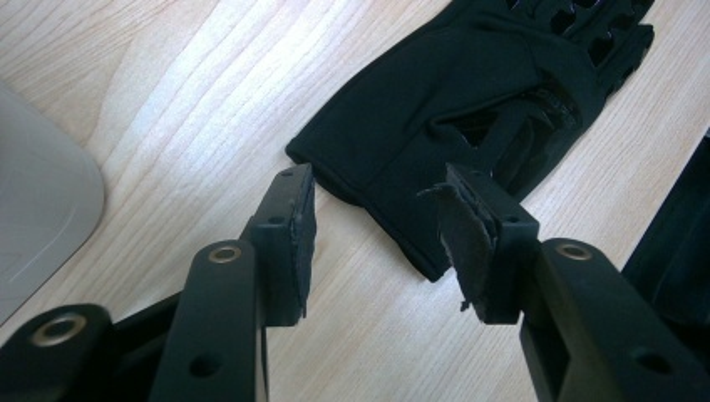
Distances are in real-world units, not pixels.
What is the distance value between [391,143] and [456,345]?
98mm

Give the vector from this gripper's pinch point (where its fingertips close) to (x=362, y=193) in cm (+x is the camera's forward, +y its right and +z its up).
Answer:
(5.3, -0.1, -0.1)

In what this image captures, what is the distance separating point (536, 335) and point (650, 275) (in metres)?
0.167

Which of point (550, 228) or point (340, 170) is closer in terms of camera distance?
point (340, 170)

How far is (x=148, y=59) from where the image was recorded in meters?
0.174

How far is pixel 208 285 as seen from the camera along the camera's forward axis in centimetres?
6.5

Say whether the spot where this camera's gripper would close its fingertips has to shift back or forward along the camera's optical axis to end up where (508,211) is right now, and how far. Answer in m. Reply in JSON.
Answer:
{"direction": "back", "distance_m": 0.025}

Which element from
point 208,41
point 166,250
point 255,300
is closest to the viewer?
point 255,300

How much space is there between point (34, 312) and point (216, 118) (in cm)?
11.1

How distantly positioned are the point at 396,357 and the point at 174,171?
0.131 metres

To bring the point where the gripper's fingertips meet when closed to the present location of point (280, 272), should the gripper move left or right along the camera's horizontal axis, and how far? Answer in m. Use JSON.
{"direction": "left", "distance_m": 0.021}

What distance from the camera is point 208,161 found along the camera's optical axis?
0.168 metres

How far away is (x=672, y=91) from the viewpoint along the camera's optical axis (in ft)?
0.682

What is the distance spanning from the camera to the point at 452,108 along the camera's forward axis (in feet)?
0.567

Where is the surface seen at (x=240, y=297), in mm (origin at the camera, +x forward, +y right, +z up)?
(62, -20, -16)

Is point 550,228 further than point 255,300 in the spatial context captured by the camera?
Yes

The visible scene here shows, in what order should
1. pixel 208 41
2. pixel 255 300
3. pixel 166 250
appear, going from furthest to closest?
pixel 208 41 → pixel 166 250 → pixel 255 300

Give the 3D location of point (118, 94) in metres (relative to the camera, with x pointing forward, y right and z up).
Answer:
(0.169, -0.111, 0.050)

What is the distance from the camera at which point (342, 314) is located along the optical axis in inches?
6.42

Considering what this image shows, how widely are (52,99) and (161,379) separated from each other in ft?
0.579

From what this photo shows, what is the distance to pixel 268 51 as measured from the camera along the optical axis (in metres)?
0.182

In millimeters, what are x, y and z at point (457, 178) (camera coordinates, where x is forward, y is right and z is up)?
(104, 29, 7)

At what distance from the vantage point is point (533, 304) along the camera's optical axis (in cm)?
7.7

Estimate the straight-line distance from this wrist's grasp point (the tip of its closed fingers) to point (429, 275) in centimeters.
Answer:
7.1

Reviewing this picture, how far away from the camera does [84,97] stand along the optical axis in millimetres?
167

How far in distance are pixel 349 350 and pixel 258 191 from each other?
8.3 centimetres

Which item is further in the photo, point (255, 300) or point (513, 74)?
point (513, 74)
